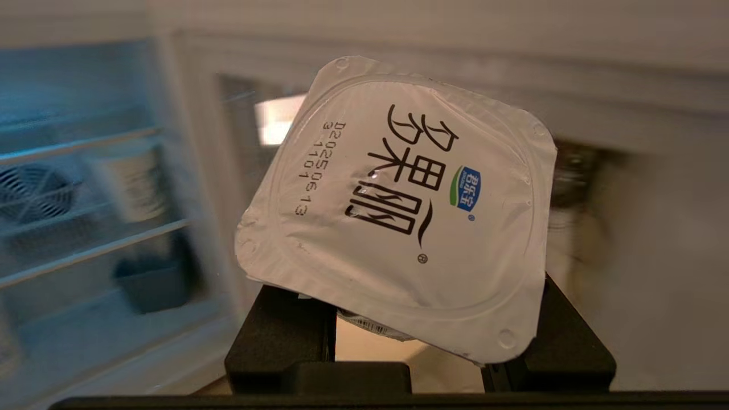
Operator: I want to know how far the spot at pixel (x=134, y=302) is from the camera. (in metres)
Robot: About 0.516 meters from the camera.
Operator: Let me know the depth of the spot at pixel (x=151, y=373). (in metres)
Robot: It's 0.451 meters away.
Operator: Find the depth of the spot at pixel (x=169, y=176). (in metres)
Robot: It's about 0.446 meters away.
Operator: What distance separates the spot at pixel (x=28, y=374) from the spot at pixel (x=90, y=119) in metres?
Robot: Best guess: 0.318 meters.
